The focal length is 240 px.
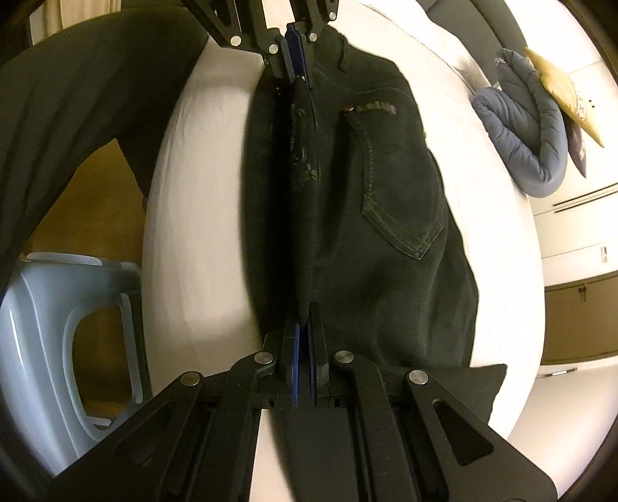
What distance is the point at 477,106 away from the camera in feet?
2.136

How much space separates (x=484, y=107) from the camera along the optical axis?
0.638 m
